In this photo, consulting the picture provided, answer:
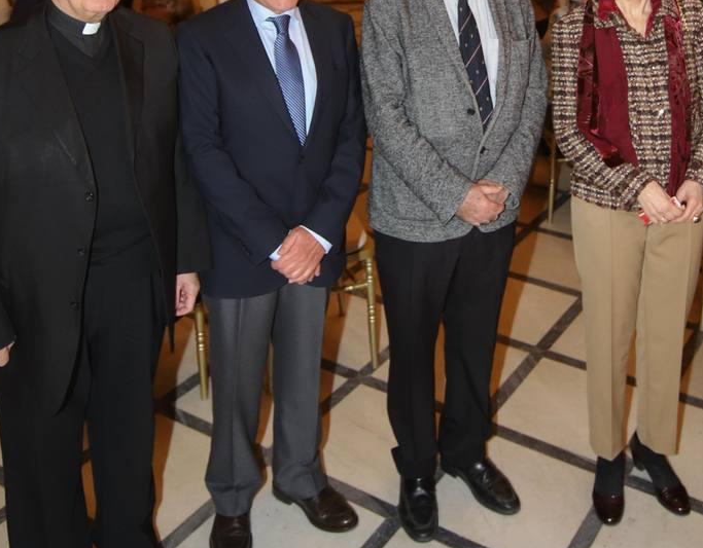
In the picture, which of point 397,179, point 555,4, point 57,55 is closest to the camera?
point 57,55

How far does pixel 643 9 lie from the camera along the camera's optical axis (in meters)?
2.40

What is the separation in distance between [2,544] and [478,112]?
65.9 inches

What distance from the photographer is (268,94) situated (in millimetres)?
2354

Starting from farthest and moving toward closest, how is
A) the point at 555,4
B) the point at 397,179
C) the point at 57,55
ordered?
the point at 555,4
the point at 397,179
the point at 57,55

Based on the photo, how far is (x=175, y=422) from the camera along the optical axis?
3.39 meters

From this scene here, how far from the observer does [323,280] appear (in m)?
2.53

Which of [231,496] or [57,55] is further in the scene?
[231,496]

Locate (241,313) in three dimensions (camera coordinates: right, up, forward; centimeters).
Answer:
(-26, -9, 250)

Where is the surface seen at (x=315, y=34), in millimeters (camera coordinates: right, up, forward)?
(-84, 562, 2419)

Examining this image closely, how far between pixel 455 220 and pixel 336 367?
139 cm

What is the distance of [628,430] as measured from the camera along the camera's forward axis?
10.7 ft

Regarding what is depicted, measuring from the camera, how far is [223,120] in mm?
2373

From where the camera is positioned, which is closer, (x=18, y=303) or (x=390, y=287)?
(x=18, y=303)

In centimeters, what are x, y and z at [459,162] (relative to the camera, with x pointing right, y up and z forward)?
(26, 27, 245)

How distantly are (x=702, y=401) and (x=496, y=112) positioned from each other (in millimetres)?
1514

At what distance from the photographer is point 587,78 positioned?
2425mm

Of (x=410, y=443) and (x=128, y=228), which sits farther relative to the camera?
(x=410, y=443)

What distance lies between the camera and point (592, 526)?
2.76 metres

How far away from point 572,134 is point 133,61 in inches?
40.9

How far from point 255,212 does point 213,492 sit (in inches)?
30.4

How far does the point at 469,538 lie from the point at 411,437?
32 cm

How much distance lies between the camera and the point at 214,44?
2.32 meters
